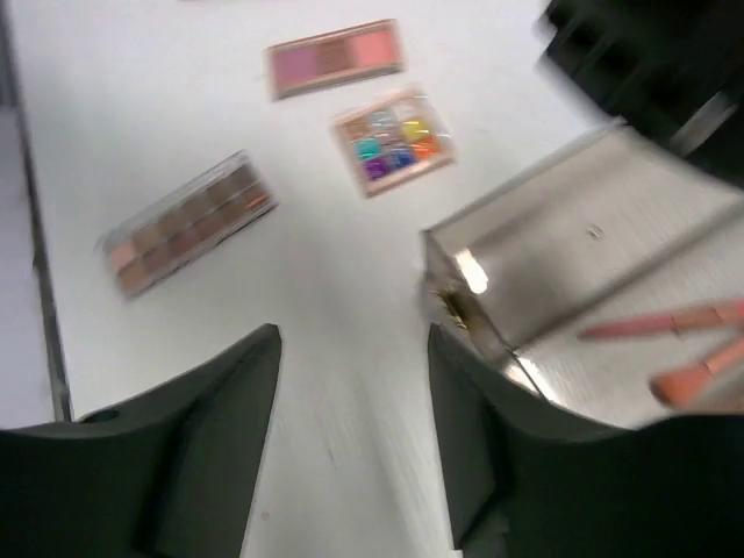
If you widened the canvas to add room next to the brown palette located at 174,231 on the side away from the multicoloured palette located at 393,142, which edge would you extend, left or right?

left

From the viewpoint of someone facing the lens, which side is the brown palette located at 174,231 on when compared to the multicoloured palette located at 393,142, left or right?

right

